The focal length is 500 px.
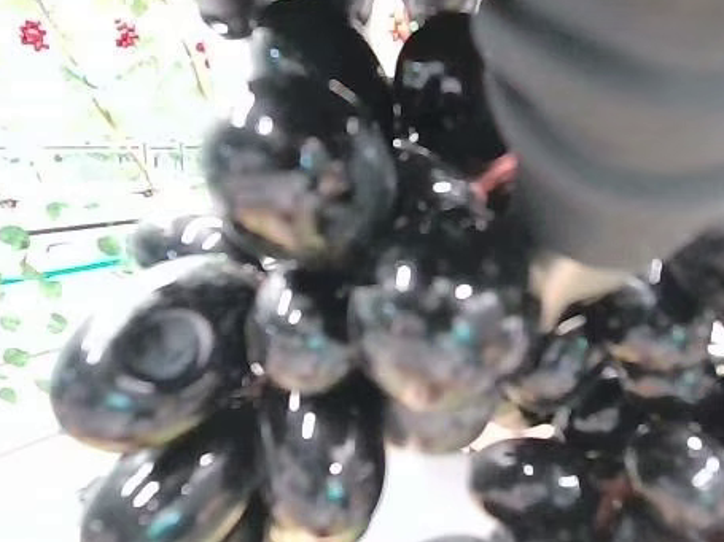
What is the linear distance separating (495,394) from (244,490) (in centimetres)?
3.9

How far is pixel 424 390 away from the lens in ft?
0.194

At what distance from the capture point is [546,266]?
0.060 metres

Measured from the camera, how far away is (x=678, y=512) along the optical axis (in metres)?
0.062

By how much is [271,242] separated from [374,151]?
17mm

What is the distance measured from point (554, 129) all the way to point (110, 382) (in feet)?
0.194

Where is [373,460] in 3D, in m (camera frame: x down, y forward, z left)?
(0.027, 0.071, -0.002)

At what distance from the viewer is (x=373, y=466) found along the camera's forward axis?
7.1 cm

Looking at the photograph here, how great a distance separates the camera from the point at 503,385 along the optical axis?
0.067 metres

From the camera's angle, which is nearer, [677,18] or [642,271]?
[677,18]

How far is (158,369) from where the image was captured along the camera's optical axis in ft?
0.216

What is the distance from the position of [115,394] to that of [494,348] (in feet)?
0.153

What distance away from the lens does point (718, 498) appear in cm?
5.9

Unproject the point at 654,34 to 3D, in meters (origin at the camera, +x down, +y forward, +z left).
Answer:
(-0.019, 0.038, -0.023)

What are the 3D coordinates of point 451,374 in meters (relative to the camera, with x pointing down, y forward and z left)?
(0.012, 0.057, -0.010)

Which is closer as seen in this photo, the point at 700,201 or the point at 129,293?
the point at 700,201

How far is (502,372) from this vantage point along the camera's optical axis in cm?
6.0

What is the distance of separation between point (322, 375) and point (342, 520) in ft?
0.069

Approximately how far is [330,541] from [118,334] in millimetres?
40

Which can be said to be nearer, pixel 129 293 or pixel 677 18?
pixel 677 18

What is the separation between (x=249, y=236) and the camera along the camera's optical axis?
0.064m
